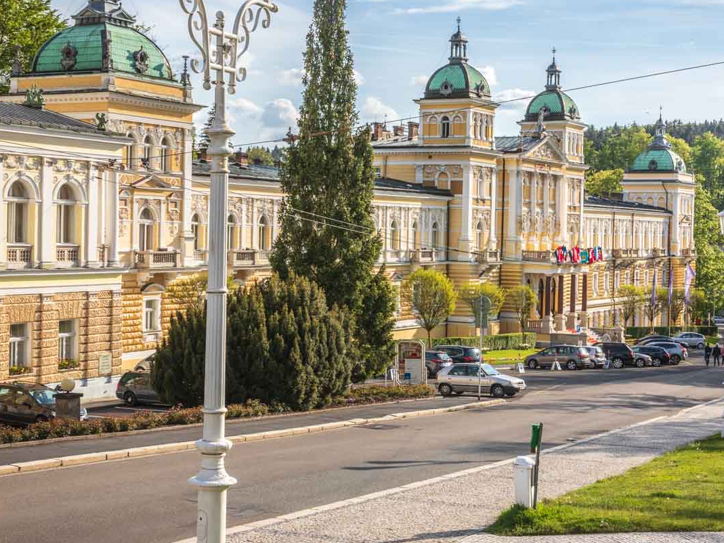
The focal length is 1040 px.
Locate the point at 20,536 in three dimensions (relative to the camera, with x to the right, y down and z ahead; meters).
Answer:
(-4.90, 3.81, 15.35)

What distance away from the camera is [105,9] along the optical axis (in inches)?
1738

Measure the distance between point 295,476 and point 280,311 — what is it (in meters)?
12.3

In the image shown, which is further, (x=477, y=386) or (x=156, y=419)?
(x=477, y=386)

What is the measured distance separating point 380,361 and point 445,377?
11.7 ft

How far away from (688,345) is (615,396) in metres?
39.2

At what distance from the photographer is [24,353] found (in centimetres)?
3677

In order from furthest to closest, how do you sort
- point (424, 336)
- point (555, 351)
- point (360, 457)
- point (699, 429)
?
point (424, 336) → point (555, 351) → point (699, 429) → point (360, 457)

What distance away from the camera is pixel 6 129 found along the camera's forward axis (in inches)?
1364

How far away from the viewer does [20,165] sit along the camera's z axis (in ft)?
117

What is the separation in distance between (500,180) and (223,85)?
2667 inches

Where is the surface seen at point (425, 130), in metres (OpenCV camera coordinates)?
(4.56, -10.11, 73.83)

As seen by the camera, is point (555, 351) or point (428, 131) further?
point (428, 131)

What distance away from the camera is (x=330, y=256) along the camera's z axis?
127ft

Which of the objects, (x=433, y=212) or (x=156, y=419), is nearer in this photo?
(x=156, y=419)

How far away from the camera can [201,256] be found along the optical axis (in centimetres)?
4794

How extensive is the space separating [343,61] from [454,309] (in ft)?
93.5

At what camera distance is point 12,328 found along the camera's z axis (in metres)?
36.3

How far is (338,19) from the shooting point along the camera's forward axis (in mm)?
39940

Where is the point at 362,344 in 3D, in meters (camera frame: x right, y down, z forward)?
(0.01, 2.75, 39.34)

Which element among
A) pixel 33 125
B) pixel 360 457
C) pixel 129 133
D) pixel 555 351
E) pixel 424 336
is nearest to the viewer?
pixel 360 457

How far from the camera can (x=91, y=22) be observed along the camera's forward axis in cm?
4363

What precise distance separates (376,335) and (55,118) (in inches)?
563
